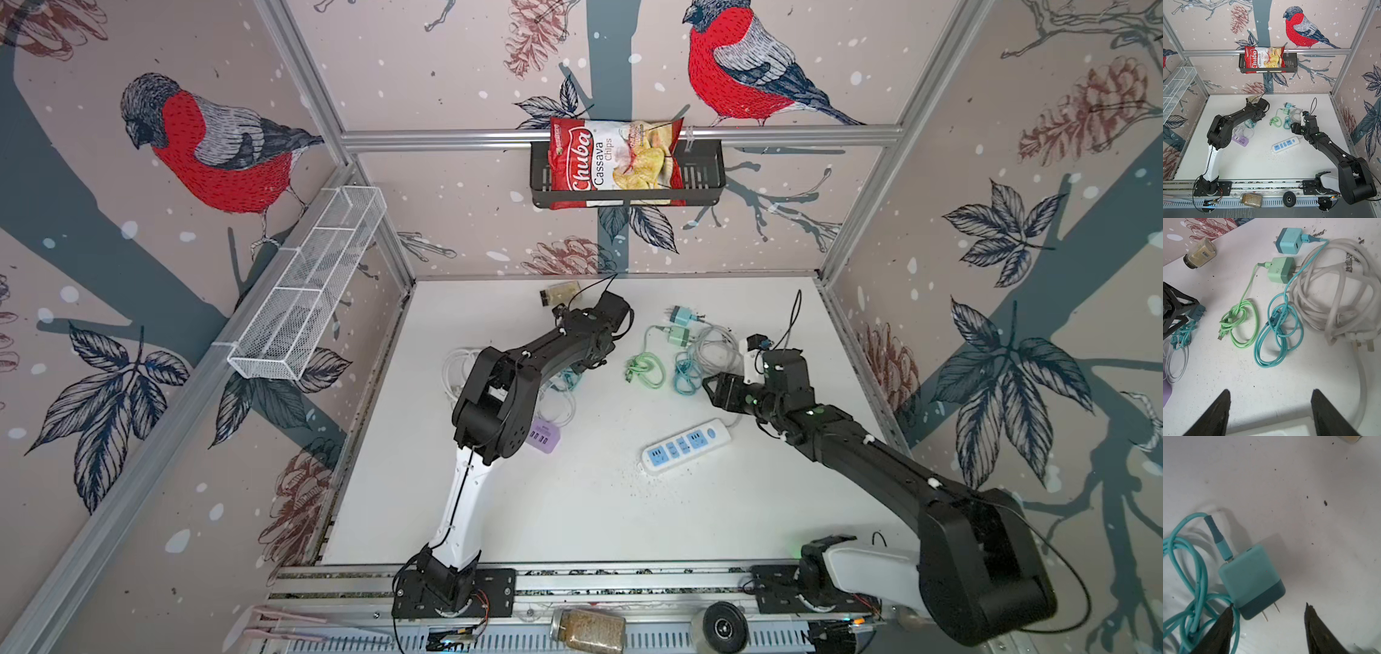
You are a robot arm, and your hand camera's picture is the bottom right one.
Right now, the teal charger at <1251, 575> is 0.03 m from the gripper tips.
